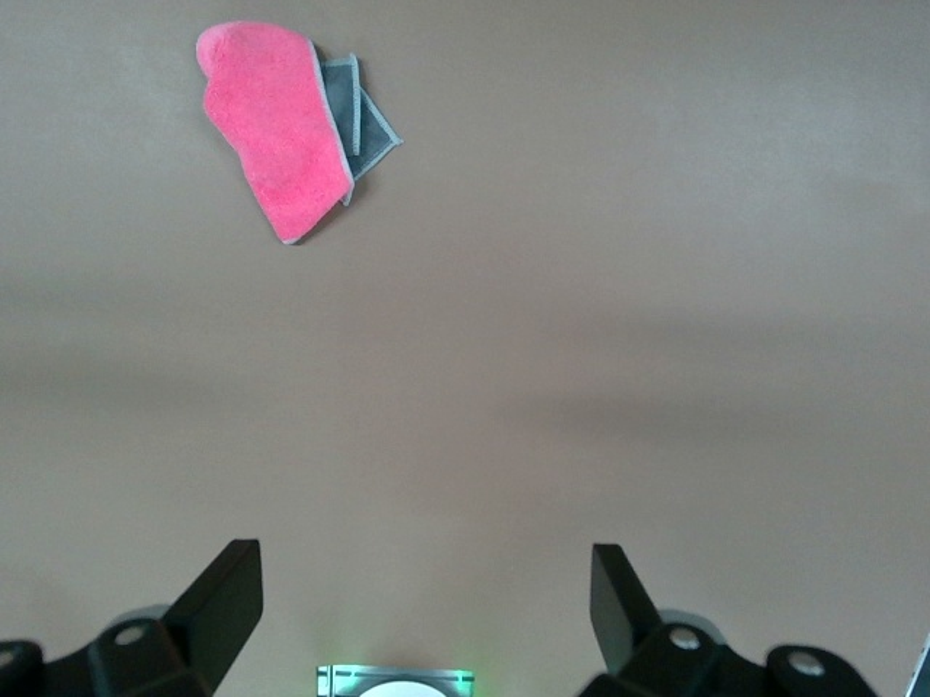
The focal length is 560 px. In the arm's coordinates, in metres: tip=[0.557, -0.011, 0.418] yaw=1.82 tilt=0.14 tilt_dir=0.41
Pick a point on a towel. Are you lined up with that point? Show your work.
Towel: at (279, 129)
Where the gripper would land: (443, 304)
Offset right in the image ≈ -0.142 m
Offset up in the image ≈ 0.164 m
Image right, in the arm's axes = (cos(yaw), sin(yaw)) = (cos(1.82), sin(1.82)) = (-0.247, 0.969)
Image up, in the arm's axes = (-sin(yaw), cos(yaw)) = (-0.969, -0.247)
Move = offset right × image right + offset up × image up = -0.142 × (-0.247, 0.969) + 0.164 × (-0.969, -0.247) = (-0.124, -0.178) m
New position = tip + move = (0.557, -0.011) + (-0.124, -0.178) = (0.433, -0.189) m
Length of the move = √((-0.124)² + (-0.178)²) = 0.217 m
Lined up (within 0.02 m)? 0.217 ≥ 0.02, so no
